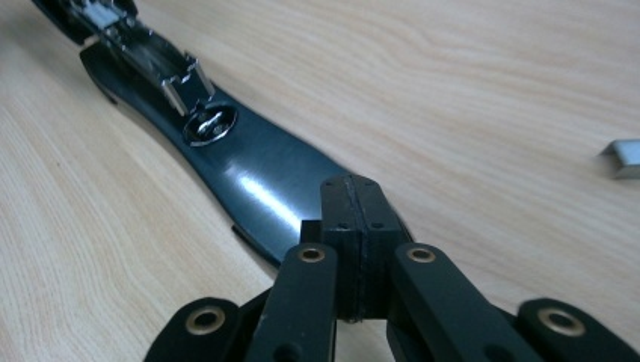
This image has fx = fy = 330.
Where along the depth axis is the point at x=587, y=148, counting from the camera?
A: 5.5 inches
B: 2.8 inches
A
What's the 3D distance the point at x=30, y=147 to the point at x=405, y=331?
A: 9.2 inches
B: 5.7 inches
A
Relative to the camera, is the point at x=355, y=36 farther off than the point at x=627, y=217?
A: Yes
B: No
A
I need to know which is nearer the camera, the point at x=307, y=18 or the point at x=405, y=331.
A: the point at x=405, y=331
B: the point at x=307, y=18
A
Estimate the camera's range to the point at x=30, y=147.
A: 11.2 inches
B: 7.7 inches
B
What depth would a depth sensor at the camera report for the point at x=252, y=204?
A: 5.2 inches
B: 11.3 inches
A
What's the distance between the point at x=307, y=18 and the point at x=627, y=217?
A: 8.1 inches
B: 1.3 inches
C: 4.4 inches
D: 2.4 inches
A
